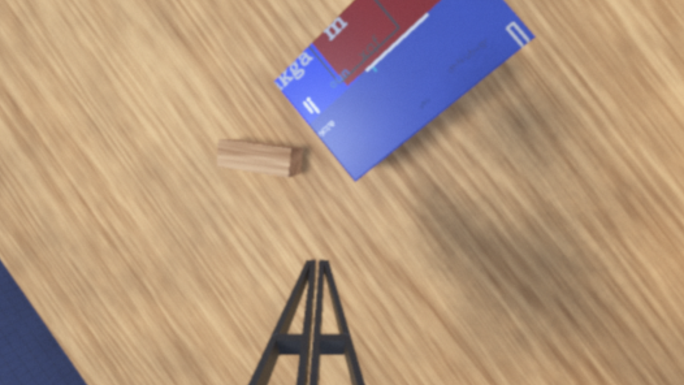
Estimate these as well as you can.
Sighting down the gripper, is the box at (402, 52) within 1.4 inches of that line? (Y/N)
N
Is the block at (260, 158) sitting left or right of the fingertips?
left
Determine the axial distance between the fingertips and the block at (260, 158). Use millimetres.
119 millimetres
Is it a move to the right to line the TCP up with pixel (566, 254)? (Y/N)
Y
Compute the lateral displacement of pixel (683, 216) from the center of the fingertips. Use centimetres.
22.1 centimetres to the right
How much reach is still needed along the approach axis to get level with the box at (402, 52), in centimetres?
7.3 centimetres
